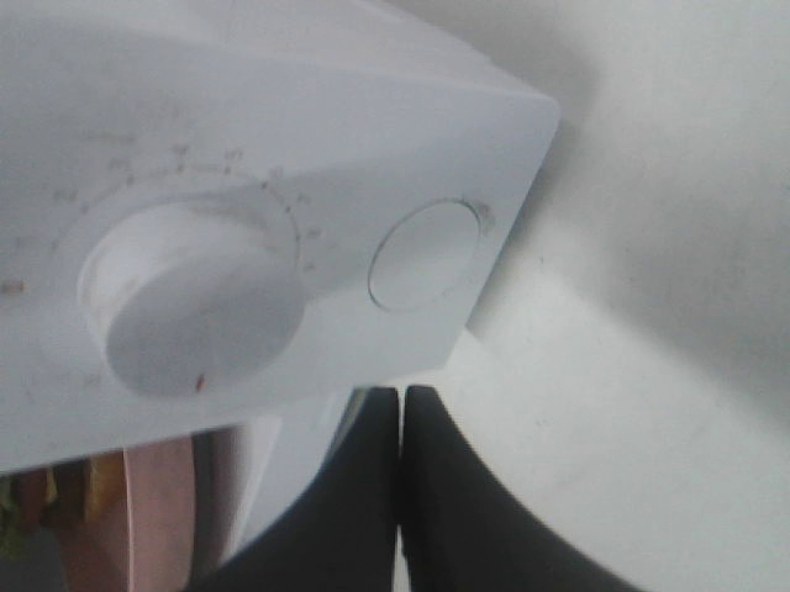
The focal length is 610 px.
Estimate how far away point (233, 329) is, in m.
0.112
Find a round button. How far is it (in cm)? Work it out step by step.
Pixel: (424, 258)
Edge pixels: (372, 297), (476, 216)
Apparent span = sqrt((476 - 372)**2 + (297 - 216)**2) = 132 px
Real span ~ 3.4 cm
Depth = focal length * real span / apparent span = 610 * 3.4 / 132 = 15.7 cm
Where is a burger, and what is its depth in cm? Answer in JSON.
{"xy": [64, 496], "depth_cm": 30.2}
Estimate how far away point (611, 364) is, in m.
0.171
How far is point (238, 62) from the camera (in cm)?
10.2
